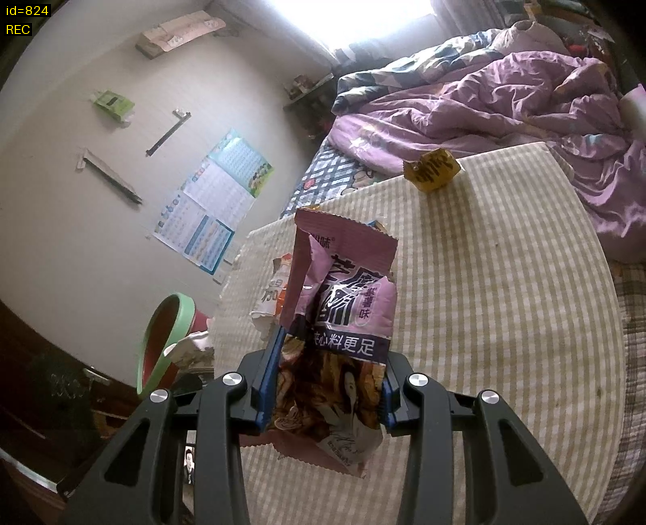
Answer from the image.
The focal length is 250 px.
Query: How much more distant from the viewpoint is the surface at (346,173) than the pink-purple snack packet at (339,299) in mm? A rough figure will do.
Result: by 987mm
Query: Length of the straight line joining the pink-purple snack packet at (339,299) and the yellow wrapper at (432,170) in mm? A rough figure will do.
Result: Estimated: 214mm.
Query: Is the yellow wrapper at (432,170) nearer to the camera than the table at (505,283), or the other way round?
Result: The table is in front.
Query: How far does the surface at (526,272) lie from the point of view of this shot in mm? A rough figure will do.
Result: I'd say 148mm.
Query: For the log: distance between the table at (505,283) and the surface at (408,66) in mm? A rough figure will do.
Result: Close to 1523mm.
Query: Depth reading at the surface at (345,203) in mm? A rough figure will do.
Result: Roughly 341mm from the viewpoint.
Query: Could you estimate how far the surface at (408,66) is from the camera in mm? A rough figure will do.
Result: That's 1014mm.
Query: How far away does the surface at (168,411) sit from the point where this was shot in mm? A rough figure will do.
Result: Depth: 58mm.
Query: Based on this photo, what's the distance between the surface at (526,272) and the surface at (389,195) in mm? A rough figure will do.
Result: Roughly 192mm in a straight line.
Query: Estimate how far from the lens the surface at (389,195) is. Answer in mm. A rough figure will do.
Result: 295mm from the camera.
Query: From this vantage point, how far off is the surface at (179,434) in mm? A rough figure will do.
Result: Maybe 61mm.
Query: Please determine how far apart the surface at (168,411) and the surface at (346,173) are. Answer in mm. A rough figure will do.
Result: They're about 1156mm apart.
